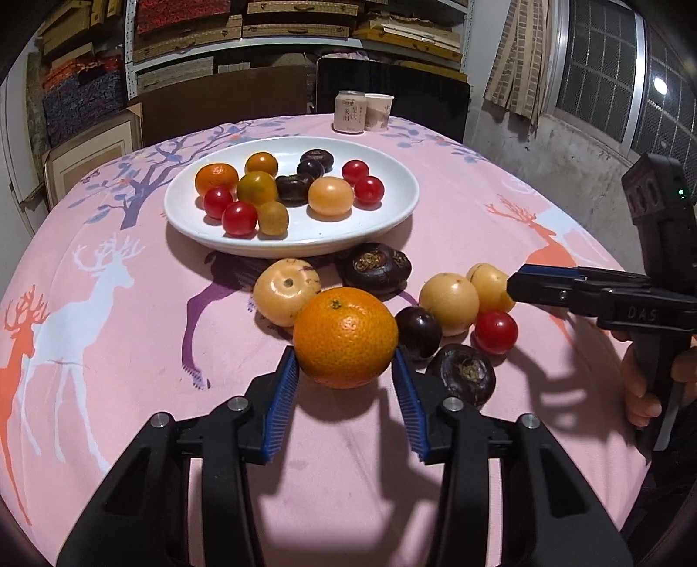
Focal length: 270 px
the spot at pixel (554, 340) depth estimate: 0.168 metres.
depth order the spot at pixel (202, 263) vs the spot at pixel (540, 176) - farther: The spot at pixel (540, 176).
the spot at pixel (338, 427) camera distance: 0.123 metres.
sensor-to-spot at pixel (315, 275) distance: 0.156 metres.
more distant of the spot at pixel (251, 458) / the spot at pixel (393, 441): The spot at pixel (393, 441).
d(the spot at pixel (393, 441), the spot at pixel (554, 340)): 0.160 metres.
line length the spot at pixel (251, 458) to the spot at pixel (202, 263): 0.174 metres.
